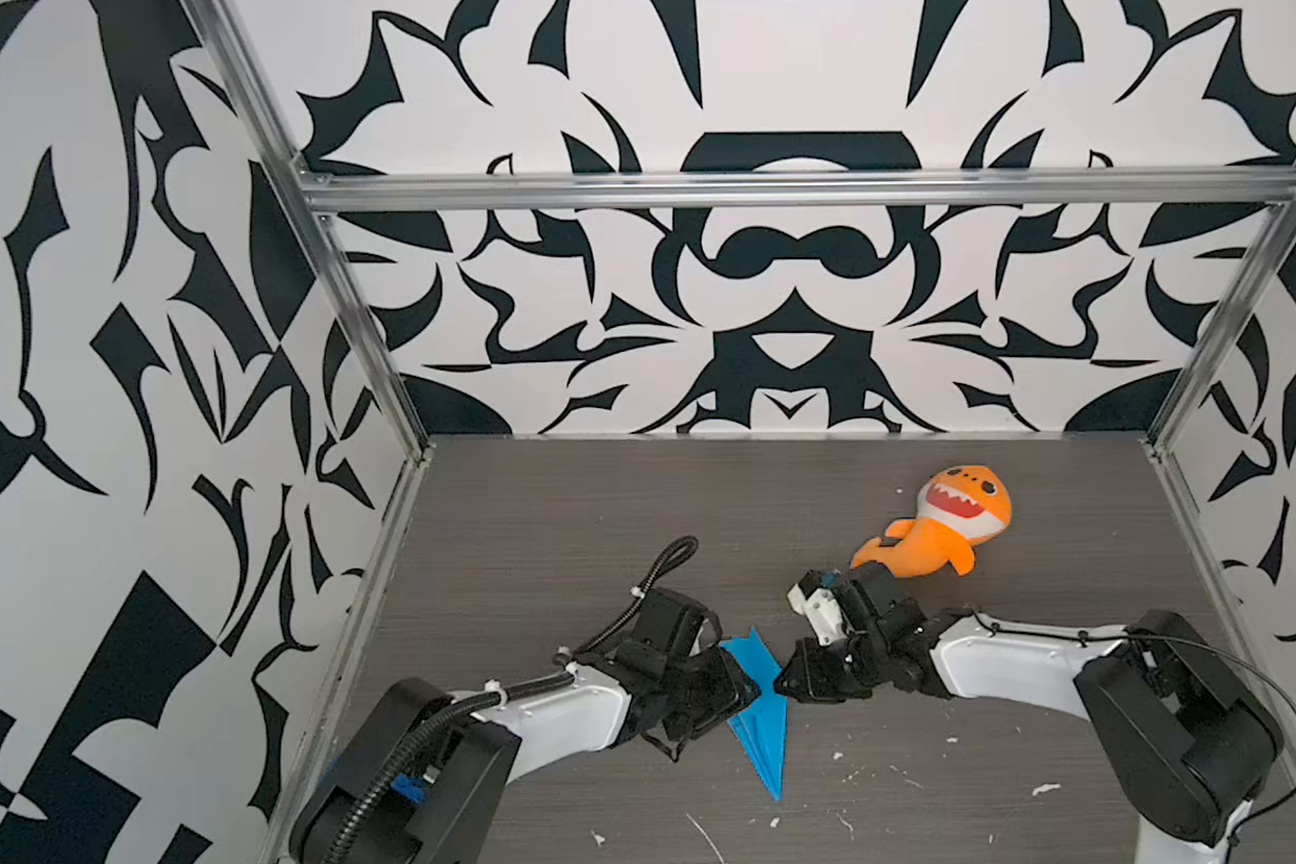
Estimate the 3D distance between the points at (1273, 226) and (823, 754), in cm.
86.4
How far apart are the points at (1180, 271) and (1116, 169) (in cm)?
19.3
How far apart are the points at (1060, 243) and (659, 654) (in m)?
0.752
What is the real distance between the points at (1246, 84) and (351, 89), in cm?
100.5
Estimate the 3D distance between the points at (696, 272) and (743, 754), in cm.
63.1
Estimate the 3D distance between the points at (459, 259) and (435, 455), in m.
0.330
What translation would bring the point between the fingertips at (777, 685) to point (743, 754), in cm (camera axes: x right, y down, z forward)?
-3.9, 7.4, -2.6
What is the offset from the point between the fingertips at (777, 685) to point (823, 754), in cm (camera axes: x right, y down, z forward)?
5.4, 7.5, -2.2
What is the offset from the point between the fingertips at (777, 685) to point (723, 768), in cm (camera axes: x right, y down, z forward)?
-6.2, 9.0, -2.9
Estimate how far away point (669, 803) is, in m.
0.888
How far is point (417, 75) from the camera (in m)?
0.869
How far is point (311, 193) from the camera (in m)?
0.948
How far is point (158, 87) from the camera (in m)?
0.776
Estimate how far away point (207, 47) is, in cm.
82.0
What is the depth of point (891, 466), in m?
1.283
